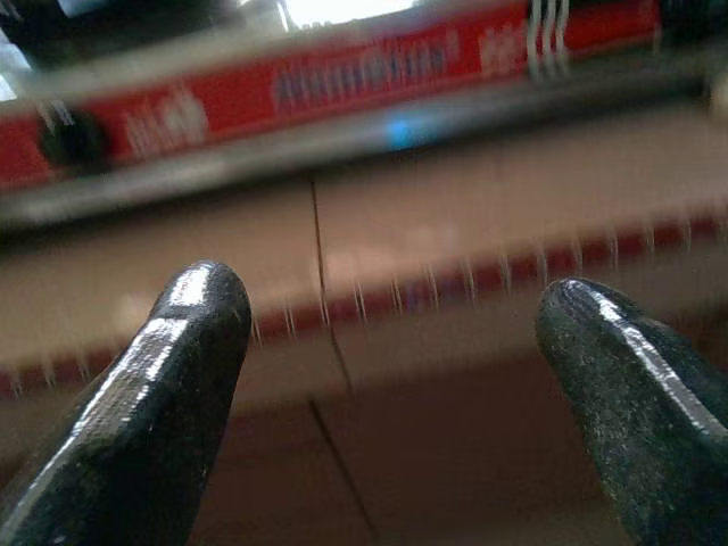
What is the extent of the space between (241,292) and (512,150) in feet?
0.93

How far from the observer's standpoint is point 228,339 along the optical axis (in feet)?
0.28

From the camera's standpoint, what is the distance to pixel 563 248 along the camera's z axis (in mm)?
250

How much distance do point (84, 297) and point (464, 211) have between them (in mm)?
251

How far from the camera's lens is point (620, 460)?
2.82 inches

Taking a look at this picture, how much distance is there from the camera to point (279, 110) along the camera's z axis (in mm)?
300

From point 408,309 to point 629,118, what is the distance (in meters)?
0.23

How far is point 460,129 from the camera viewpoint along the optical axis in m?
0.31

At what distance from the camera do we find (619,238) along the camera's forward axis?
9.81 inches

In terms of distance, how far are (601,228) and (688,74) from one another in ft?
0.47

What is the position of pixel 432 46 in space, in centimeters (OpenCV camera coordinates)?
(4.1, -14.5, 28.9)

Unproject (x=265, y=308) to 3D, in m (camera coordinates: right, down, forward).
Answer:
(-0.058, 0.020, 0.257)

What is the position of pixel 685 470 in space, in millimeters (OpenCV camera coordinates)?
(41, 25, 59)

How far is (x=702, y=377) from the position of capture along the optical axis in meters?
0.06

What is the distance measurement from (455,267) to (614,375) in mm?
182

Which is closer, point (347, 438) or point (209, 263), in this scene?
point (209, 263)

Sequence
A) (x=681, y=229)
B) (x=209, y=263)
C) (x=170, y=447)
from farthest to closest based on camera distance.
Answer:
1. (x=681, y=229)
2. (x=209, y=263)
3. (x=170, y=447)

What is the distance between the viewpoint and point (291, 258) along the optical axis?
284 mm

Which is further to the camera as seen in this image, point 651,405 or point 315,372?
point 315,372

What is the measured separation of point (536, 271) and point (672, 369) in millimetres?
192

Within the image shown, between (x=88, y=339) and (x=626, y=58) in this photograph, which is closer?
(x=88, y=339)

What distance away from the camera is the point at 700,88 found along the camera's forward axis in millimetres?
307

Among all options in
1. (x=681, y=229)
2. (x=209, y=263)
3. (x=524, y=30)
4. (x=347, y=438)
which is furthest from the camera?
(x=347, y=438)
